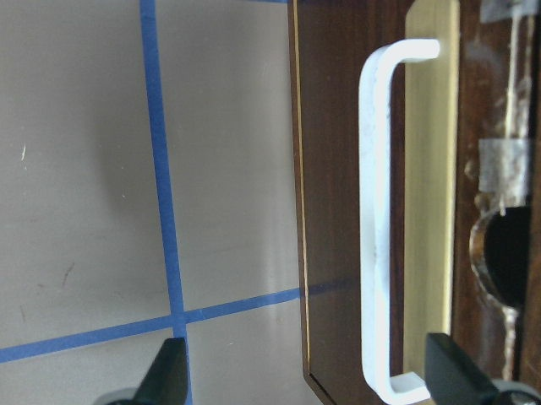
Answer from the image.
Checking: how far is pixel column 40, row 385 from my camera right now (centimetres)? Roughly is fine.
27
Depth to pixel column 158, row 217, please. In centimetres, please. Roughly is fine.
29
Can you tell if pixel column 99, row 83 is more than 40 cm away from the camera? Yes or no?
no
